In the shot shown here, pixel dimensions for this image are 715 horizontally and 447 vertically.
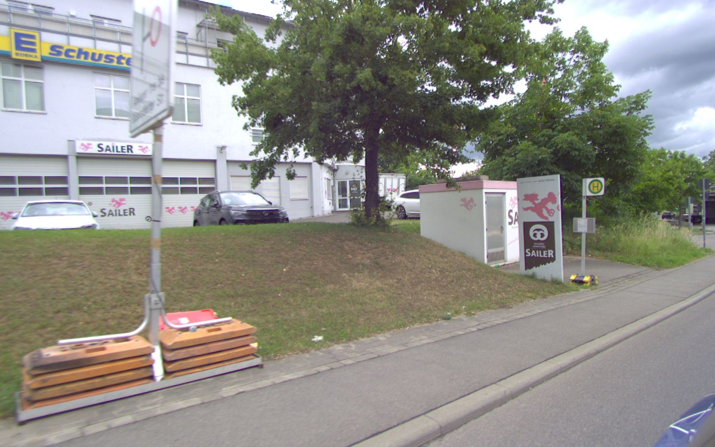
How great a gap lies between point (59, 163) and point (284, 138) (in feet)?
50.1

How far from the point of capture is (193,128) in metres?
22.3

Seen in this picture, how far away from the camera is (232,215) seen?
36.9 feet

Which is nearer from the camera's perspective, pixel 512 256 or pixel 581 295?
pixel 581 295

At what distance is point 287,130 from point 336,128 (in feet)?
4.66

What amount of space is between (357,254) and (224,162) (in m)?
17.2

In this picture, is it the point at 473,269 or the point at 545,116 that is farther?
the point at 545,116

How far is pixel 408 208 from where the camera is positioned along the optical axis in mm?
20860

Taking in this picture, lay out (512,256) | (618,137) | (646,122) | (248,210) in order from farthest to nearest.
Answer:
(646,122) > (618,137) > (512,256) > (248,210)

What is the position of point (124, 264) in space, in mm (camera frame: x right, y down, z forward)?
(-3208, 541, 5691)

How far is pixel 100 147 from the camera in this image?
19730 mm

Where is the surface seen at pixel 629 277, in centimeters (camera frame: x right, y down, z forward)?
(722, 138, 1138)

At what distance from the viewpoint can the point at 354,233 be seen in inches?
361

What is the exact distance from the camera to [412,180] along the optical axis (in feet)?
140

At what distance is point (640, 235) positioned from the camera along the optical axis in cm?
1783

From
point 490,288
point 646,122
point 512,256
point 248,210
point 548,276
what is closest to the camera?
point 490,288

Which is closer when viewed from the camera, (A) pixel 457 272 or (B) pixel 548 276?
(A) pixel 457 272

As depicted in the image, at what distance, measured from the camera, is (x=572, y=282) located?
966 centimetres

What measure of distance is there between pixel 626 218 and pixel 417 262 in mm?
16109

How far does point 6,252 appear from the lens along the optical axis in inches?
205

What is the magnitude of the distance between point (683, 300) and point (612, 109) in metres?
11.5

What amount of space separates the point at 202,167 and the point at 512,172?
15.9 m

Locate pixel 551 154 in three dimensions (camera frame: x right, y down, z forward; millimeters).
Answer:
(7602, -2605, 16681)
